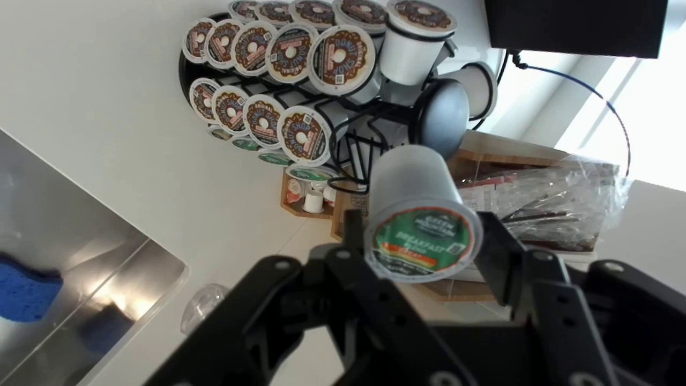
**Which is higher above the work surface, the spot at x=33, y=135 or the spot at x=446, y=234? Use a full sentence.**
The one that's higher is the spot at x=446, y=234.

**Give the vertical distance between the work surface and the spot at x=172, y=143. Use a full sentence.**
Relative to the work surface, the height of the spot at x=172, y=143 is 0 millimeters.

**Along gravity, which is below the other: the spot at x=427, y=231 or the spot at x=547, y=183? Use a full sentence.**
Of the spot at x=427, y=231 and the spot at x=547, y=183, the spot at x=547, y=183 is lower.

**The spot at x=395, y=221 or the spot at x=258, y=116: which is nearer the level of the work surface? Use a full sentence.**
Of the spot at x=395, y=221 and the spot at x=258, y=116, the spot at x=258, y=116 is lower.

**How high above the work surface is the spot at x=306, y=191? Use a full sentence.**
Measured up from the work surface, the spot at x=306, y=191 is at 39 millimeters.

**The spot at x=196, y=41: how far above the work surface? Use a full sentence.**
Measured up from the work surface, the spot at x=196, y=41 is at 54 millimeters.

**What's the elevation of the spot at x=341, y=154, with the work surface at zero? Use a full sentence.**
Measured up from the work surface, the spot at x=341, y=154 is at 252 millimeters.

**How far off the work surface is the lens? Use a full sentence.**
The lens's height over the work surface is 501 millimeters.

